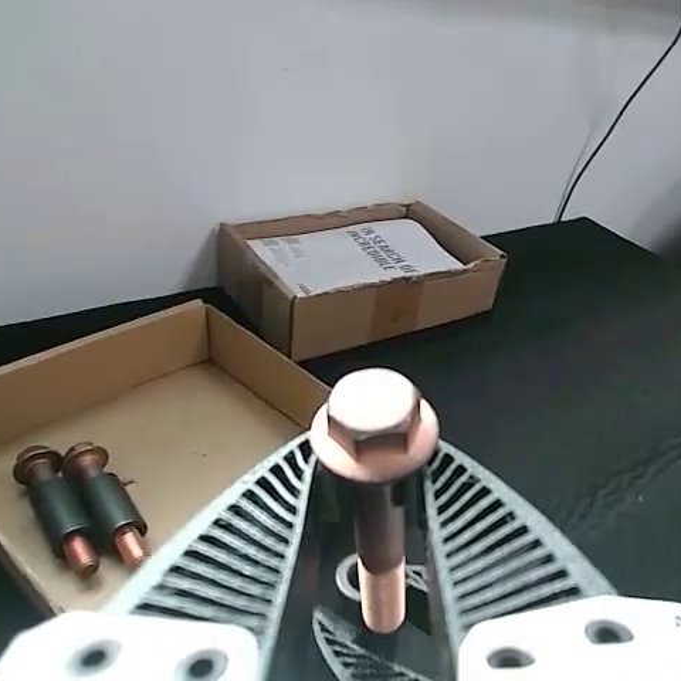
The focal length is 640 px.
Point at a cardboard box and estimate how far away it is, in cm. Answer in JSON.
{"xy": [317, 325], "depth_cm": 42.7}
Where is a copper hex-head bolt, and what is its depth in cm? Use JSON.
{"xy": [61, 518], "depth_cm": 27.7}
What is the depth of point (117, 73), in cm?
36.9
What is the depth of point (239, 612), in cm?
8.2
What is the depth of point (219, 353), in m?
0.397
